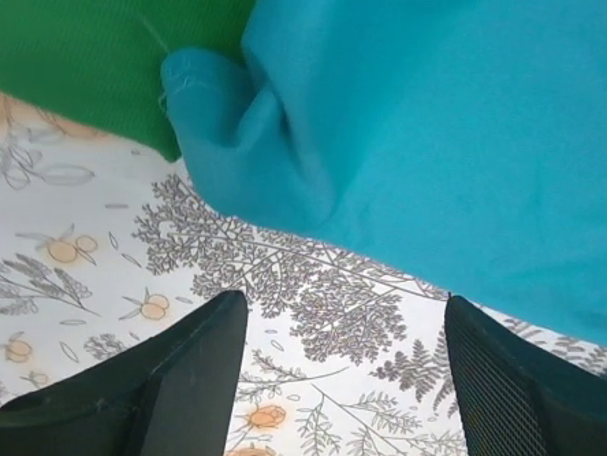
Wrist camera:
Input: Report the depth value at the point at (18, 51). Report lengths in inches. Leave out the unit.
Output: 6.9
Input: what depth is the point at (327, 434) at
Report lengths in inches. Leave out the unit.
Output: 12.3
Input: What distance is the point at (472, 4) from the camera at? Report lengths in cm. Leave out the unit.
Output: 19.9
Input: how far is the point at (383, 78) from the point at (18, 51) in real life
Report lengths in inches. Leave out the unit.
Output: 4.8
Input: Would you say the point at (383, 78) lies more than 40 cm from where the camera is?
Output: no
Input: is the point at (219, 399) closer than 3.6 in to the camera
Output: no
